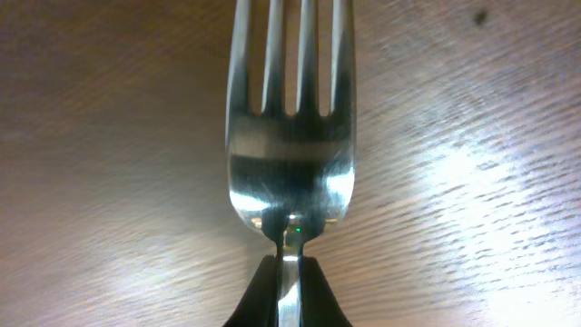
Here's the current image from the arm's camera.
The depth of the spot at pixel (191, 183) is 9.1 centimeters.
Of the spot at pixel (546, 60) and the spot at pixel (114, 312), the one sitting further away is the spot at pixel (114, 312).
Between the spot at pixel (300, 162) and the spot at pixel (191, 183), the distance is 4.2 centimeters.
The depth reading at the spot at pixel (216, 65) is 7.2 centimeters.
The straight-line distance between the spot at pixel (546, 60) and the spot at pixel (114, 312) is 17.7 centimeters.
